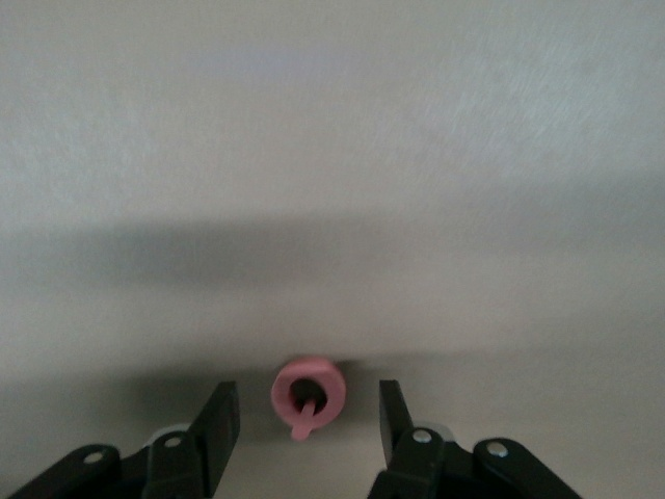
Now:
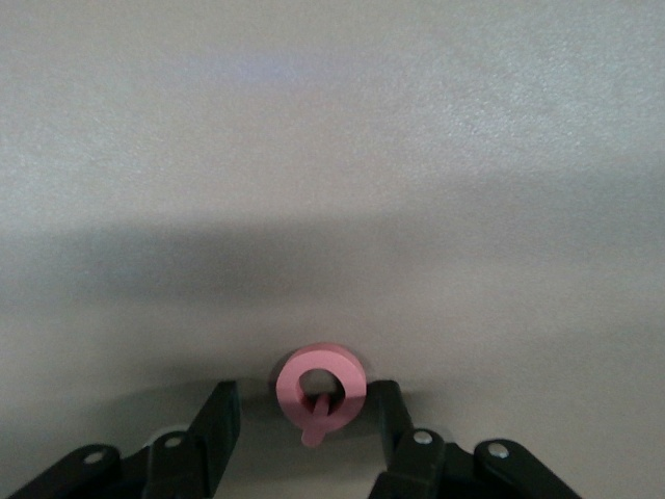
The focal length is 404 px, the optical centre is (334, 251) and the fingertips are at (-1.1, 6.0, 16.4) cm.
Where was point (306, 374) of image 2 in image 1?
[297, 376]
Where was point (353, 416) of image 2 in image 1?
[336, 415]
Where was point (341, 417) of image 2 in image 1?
[325, 416]
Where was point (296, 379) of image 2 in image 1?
[289, 381]
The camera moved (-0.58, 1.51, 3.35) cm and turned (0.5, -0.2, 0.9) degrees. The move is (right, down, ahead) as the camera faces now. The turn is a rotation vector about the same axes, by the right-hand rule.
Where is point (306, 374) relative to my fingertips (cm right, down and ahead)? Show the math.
Match in image 1: (297, 376)
Lens distortion: small, but the point shifts too little to triangulate reliably
Depth ≈ 15.2 cm
Right of the camera = (x - centre x) * depth / focal length = (306 - 334) * 15.2 / 404 = -1.1 cm
Down from the camera = (y - centre y) * depth / focal length = (374 - 251) * 15.2 / 404 = 4.6 cm
Offset = (right, down, depth) - fingertips = (-1.1, 4.6, 15.2) - (-1.1, 6.0, 16.4) = (0.0, -1.4, -1.2) cm
Is that point where the fingertips would close? maybe
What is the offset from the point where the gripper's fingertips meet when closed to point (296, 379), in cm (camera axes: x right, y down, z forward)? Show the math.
Match in image 1: (289, 381)
Lens distortion: small, but the point shifts too little to triangulate reliably
Depth ≈ 14.4 cm
Right of the camera = (x - centre x) * depth / focal length = (296 - 334) * 14.4 / 404 = -1.4 cm
Down from the camera = (y - centre y) * depth / focal length = (379 - 251) * 14.4 / 404 = 4.6 cm
Offset = (right, down, depth) - fingertips = (-1.4, 4.6, 14.4) - (-1.1, 6.0, 16.4) = (-0.3, -1.4, -2.0) cm
Is that point where the fingertips would close? maybe
